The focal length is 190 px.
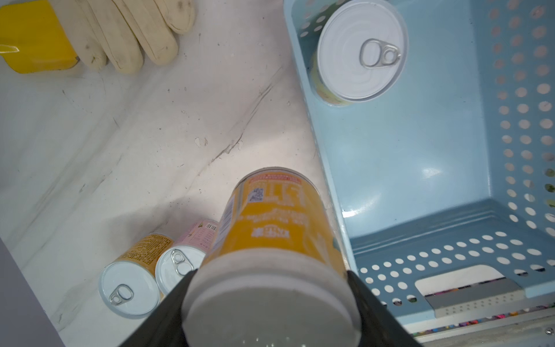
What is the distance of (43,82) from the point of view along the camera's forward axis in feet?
0.780

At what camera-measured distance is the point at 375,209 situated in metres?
0.259

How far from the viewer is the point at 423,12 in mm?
211

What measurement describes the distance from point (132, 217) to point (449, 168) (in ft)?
1.393

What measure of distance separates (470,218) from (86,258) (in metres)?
0.542

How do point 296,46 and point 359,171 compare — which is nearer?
point 296,46

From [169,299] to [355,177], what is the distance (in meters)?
0.228

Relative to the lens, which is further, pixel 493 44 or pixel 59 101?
pixel 59 101

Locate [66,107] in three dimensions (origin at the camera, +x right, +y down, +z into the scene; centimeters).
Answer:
(-27.2, -8.0, 24.3)

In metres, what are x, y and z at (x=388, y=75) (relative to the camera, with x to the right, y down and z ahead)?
(0.096, -0.080, 0.171)

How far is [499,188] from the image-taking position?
0.783ft

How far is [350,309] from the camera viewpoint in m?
0.066

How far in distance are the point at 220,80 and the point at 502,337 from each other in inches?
20.44

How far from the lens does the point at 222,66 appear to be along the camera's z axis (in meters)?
0.229

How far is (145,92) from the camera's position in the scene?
0.237 m

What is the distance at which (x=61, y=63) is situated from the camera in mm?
224

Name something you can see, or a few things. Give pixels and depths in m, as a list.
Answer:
- light-blue perforated plastic basket [433,171]: 0.247 m
- orange-labelled cylindrical tin [270,229]: 0.072 m

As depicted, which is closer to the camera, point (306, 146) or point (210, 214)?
point (306, 146)
